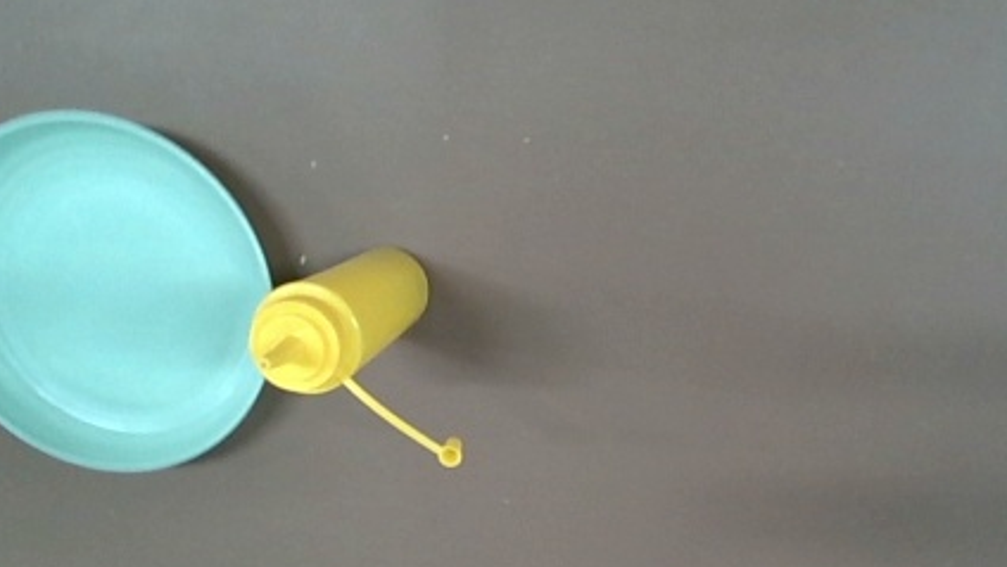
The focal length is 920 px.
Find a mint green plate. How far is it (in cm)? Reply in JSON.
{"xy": [91, 269], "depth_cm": 51.5}
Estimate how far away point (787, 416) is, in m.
0.524
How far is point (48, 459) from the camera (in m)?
0.559
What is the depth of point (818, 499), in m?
0.538
